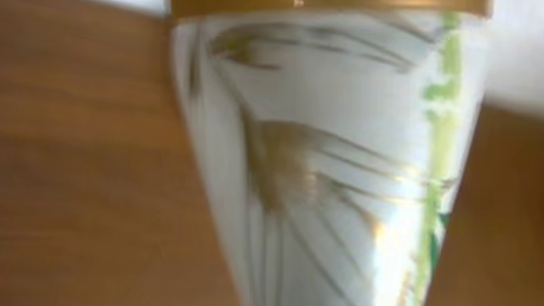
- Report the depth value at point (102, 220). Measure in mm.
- About 428mm
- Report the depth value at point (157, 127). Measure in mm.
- About 480mm
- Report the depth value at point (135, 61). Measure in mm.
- About 492mm
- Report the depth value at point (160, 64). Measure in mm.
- About 504mm
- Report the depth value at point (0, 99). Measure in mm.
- About 426mm
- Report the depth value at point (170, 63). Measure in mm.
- About 510mm
